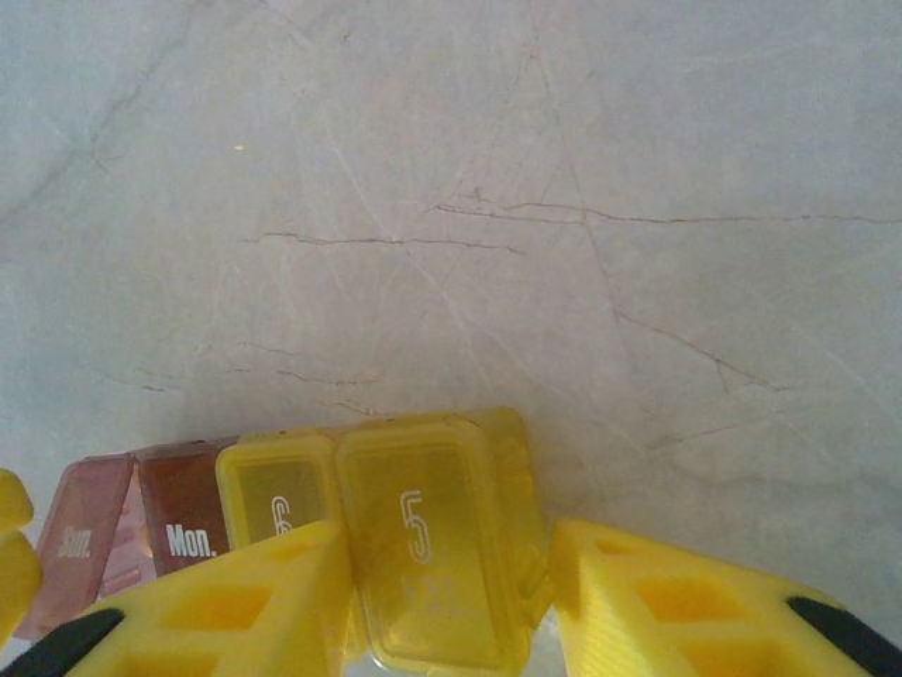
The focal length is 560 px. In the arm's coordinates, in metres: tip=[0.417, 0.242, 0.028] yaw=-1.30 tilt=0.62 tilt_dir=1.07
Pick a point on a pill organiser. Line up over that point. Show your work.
Pill organiser: at (423, 564)
Spot straight below the gripper: (453, 549)
Offset right in the image ≈ -0.001 m
Offset up in the image ≈ 0.000 m
Image right, in the arm's axes = (cos(yaw), sin(yaw)) = (cos(-1.30), sin(-1.30)) = (0.267, -0.964)
Image up, in the arm's axes = (-sin(yaw), cos(yaw)) = (0.964, 0.267)
Move = offset right * image right + offset up * image up = -0.001 * (0.267, -0.964) + 0.000 * (0.964, 0.267) = (0.000, 0.001) m
Goal = tip + move = (0.417, 0.242) + (0.000, 0.001) = (0.417, 0.243) m
Length of the move = sqrt(0.000^2 + 0.001^2) = 0.001 m
Lined up before the move (within 0.02 m)? 0.001 < 0.02, so yes
